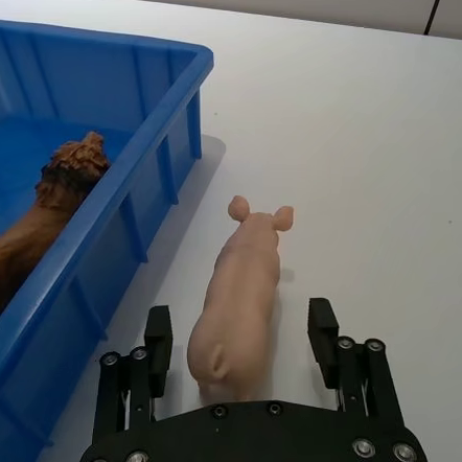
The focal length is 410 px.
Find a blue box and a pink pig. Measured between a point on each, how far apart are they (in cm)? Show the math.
Blue box: at (158, 144), depth: about 19.5 cm
Pink pig: at (247, 284), depth: about 15.7 cm
Gap across the image: about 7.2 cm
Depth gap = 19.5 - 15.7 = 3.8 cm
Total distance = sqrt(gap across the image^2 + depth gap^2) = sqrt(7.2^2 + 3.8^2) = 8.1 cm
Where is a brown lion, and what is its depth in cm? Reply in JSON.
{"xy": [30, 237], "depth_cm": 16.9}
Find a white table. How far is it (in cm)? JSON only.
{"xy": [398, 168], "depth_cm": 28.7}
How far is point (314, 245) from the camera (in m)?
0.237
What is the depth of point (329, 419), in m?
0.107
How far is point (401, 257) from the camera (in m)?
0.231
